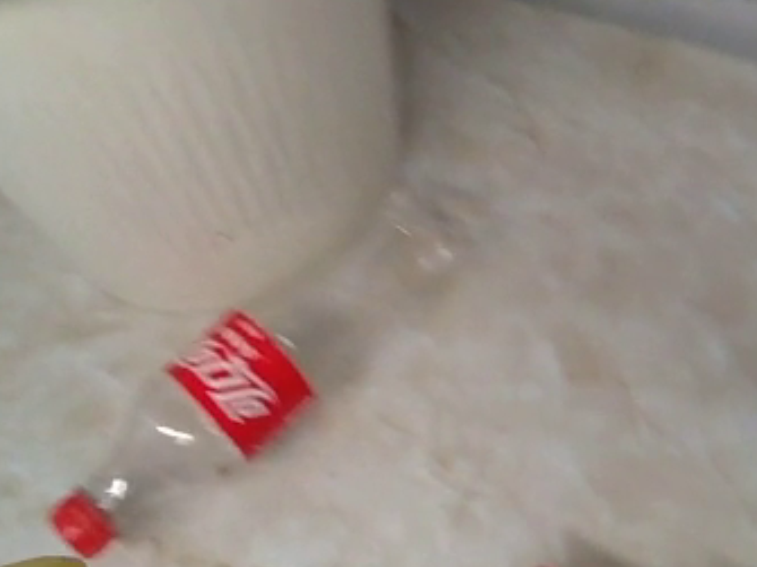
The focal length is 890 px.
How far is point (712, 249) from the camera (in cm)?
49.2
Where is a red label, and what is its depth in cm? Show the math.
Pixel: (236, 373)
Opposite edges: (203, 336), (285, 424)
Size in pixels = sqrt((285 - 203)**2 + (424 - 336)**2) = 120 px
Physical size ~ 5.7 cm
Distance from the camera = focal length * physical size / size in pixels = 890 * 5.7 / 120 = 42.3 cm
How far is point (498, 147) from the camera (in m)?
0.55
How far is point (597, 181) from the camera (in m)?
0.53
